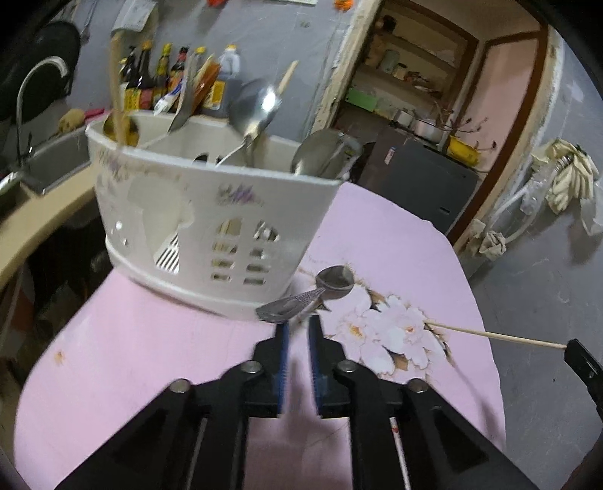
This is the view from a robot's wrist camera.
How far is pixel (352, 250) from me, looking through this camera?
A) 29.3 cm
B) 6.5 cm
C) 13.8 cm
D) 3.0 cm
A)

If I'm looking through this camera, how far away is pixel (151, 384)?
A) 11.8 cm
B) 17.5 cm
A)

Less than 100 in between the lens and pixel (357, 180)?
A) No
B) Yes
B)

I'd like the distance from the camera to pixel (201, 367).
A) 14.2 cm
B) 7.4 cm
A)

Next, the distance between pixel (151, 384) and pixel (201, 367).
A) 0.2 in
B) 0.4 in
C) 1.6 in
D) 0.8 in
C)

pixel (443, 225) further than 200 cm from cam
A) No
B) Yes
A)

